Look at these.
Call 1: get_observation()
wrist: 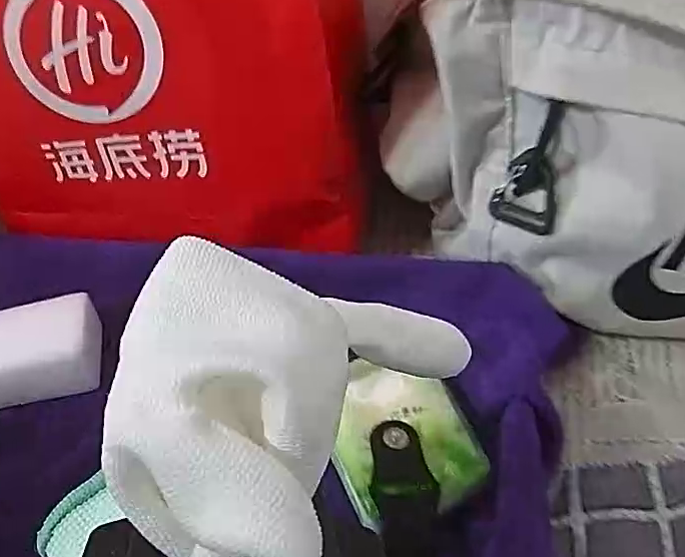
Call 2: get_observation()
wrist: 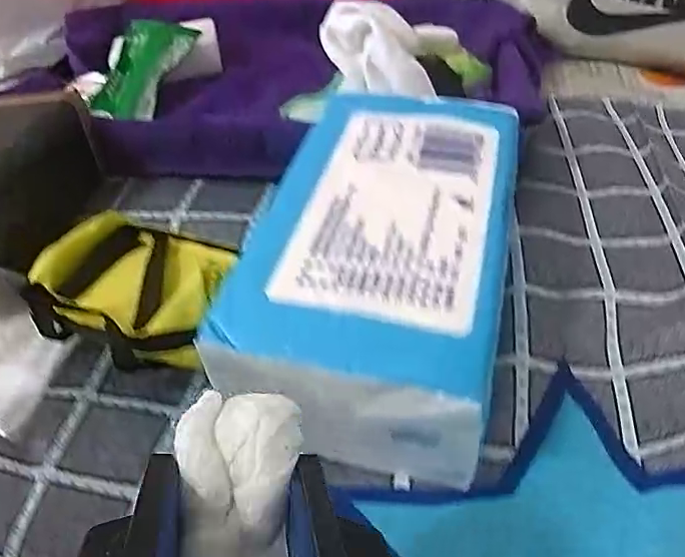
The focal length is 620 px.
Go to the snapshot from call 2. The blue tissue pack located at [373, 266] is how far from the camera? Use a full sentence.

The blue tissue pack located at [373, 266] sits 7.7 in from the camera.

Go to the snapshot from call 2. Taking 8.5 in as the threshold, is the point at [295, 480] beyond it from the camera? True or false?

False

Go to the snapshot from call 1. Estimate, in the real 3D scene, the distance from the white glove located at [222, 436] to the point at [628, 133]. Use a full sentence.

The white glove located at [222, 436] and the point at [628, 133] sit about 9.1 in from each other.

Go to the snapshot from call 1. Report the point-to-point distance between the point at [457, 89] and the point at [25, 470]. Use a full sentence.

Measured point to point, the point at [457, 89] and the point at [25, 470] are 10.8 in apart.

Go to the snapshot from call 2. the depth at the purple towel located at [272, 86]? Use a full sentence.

In camera coordinates, the purple towel located at [272, 86] has a depth of 16.0 in.

